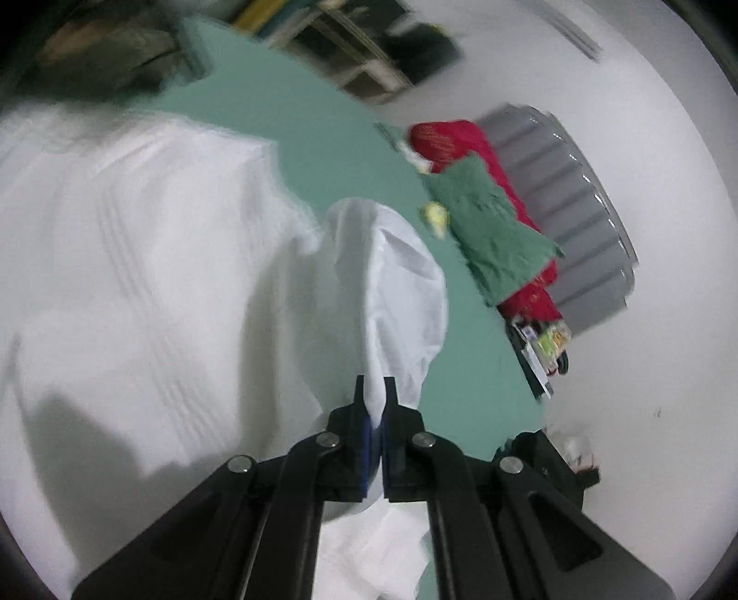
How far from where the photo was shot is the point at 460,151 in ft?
3.91

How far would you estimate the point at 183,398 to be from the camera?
11.1cm

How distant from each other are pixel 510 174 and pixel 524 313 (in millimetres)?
835

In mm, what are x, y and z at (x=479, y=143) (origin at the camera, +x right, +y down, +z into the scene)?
(588, -904, 1240)

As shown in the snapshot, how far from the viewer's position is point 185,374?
116 millimetres

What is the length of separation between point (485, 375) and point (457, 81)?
6.799ft

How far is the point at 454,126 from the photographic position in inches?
48.80

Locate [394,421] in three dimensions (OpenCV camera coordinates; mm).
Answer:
(8, 37, 91)

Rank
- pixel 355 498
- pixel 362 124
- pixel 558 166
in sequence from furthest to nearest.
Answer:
1. pixel 558 166
2. pixel 362 124
3. pixel 355 498

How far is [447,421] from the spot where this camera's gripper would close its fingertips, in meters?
0.23

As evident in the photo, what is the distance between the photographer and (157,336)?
0.11m

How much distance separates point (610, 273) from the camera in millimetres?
1264

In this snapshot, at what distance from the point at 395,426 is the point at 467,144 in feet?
4.94

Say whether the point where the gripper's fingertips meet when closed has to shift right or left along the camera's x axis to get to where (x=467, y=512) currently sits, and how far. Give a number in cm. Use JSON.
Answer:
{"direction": "right", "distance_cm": 2.1}

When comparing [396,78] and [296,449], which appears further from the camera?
[396,78]

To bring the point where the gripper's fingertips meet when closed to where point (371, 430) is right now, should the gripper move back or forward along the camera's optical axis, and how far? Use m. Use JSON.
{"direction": "back", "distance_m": 0.038}

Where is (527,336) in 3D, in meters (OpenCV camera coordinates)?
(0.647, 0.103, 1.031)

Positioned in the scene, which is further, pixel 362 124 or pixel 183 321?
pixel 362 124

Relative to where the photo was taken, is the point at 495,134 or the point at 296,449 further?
the point at 495,134

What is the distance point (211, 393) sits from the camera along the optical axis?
125 millimetres

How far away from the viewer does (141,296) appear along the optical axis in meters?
0.11

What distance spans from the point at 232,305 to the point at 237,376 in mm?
43

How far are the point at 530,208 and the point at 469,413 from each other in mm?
1440

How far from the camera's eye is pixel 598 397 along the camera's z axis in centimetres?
153.8

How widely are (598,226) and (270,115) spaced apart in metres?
1.75

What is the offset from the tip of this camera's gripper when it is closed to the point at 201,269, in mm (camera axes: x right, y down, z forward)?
(-101, -62, 16)

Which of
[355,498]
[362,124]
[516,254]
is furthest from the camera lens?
[516,254]
